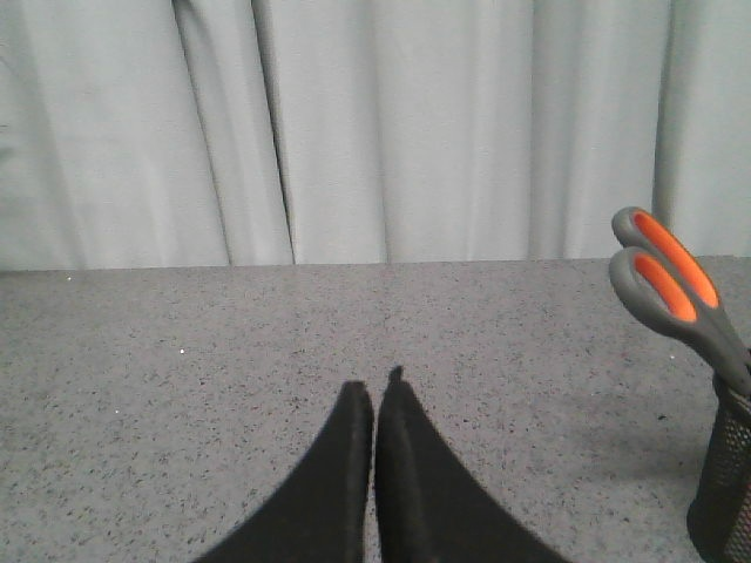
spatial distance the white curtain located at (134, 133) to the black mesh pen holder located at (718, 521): 22.7 inches
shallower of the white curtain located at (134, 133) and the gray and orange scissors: The gray and orange scissors
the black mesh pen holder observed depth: 11.2 inches
